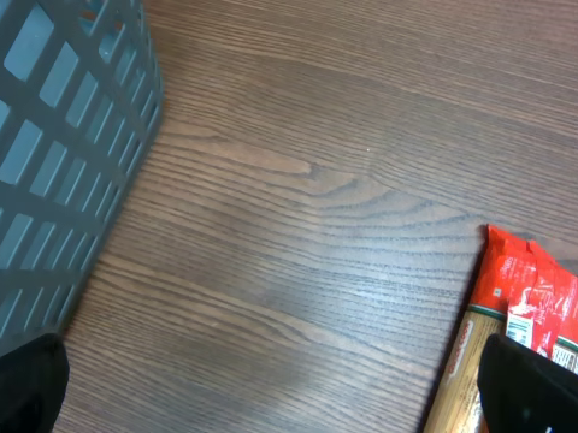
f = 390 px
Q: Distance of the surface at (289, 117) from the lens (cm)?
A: 33.6 cm
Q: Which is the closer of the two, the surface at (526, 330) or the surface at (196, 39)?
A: the surface at (526, 330)
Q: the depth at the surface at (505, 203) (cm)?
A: 32.8 cm
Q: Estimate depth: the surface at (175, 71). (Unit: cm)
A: 34.1 cm
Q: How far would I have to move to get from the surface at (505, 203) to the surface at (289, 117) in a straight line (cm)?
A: 19.1 cm
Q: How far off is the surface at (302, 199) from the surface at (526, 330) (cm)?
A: 18.1 cm
